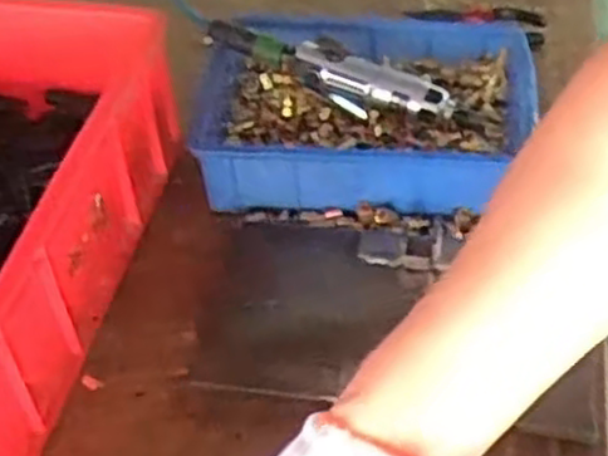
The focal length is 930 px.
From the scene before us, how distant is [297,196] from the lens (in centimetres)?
81.6

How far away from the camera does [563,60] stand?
99.4cm

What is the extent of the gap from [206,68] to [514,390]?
22.60 inches

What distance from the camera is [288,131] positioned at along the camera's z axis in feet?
2.88

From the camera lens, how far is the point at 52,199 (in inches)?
25.91

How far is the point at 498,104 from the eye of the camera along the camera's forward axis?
33.75 inches

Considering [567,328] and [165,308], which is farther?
[165,308]

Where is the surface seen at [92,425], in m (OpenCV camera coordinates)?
(-0.156, 0.146, 0.702)

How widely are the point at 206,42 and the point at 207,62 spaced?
0.02m

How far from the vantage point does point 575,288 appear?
0.40 metres

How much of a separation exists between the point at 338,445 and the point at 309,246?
389mm

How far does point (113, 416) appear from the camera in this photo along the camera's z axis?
2.320ft

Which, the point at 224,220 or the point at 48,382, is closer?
the point at 48,382

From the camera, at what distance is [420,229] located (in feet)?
2.62

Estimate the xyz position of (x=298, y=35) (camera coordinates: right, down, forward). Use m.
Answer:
(-0.005, -0.188, 0.907)

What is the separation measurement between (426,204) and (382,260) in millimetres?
70

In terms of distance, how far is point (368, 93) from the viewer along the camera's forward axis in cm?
83.5

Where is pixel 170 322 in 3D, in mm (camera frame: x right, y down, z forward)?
(-106, 75, 747)

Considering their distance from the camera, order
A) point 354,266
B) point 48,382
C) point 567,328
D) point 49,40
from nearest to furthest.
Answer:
point 567,328 → point 48,382 → point 354,266 → point 49,40

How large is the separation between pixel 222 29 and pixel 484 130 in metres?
0.27

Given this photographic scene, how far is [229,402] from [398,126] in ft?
1.02

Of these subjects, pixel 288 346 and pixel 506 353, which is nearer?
pixel 506 353

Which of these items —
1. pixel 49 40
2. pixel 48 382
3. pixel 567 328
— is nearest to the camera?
pixel 567 328
